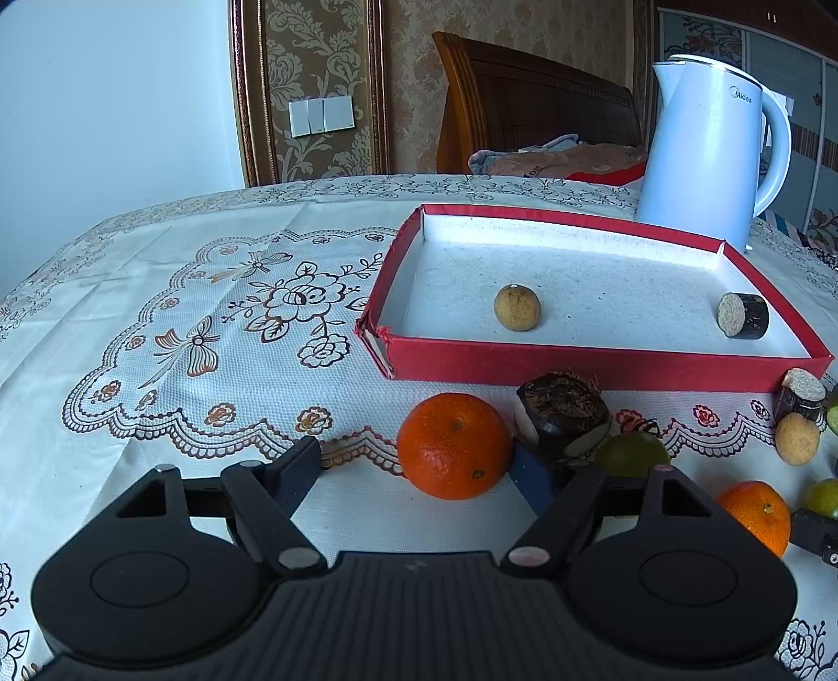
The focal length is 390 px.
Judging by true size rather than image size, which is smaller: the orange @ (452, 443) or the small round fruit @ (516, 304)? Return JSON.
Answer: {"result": "small round fruit"}
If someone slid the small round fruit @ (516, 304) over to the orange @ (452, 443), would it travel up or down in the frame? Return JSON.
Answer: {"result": "down"}
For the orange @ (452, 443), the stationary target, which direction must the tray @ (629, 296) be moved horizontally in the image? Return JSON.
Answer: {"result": "left"}
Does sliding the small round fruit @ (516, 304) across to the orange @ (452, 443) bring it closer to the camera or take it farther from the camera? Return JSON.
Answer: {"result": "closer"}
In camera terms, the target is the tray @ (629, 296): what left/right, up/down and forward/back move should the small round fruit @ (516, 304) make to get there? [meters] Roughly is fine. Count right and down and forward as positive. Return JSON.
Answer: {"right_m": 0.11, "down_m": -0.01, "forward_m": 0.05}
